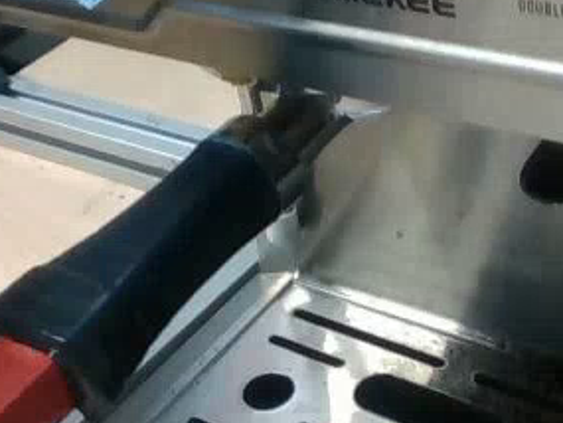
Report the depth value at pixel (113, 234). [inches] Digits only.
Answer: 10.9
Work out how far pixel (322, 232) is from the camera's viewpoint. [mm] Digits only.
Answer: 459
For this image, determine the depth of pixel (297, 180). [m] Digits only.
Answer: 0.311
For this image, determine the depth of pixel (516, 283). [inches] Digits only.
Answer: 16.2
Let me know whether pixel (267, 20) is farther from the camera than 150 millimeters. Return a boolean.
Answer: True
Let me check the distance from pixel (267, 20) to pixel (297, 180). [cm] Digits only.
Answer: 7.3
